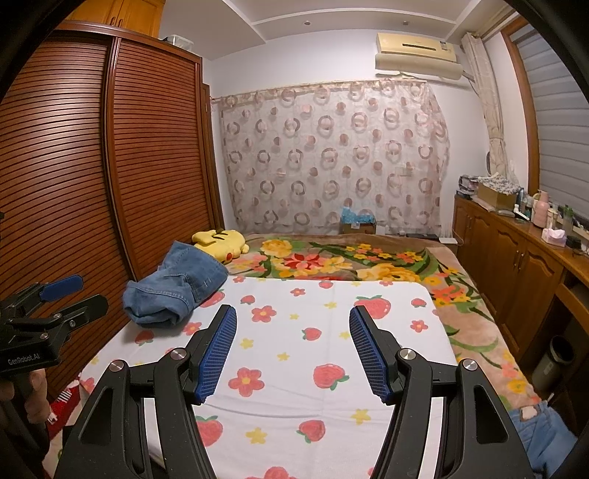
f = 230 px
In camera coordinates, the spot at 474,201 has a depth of 65 in.
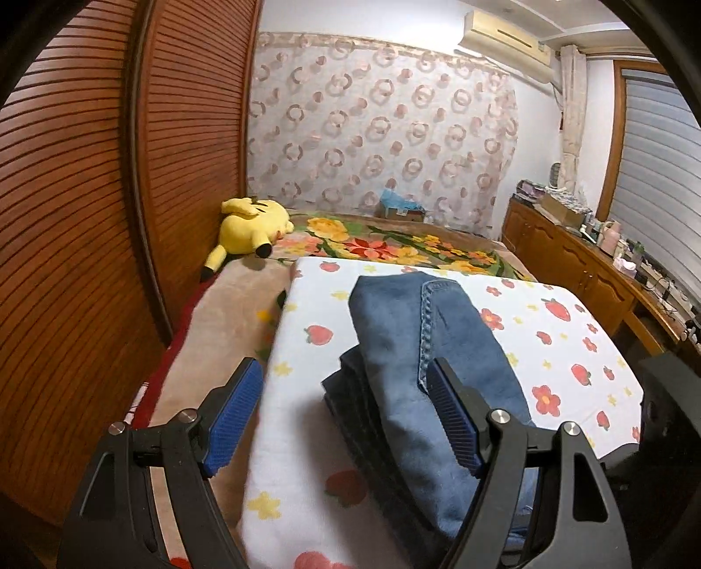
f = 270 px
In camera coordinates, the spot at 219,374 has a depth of 21 in.
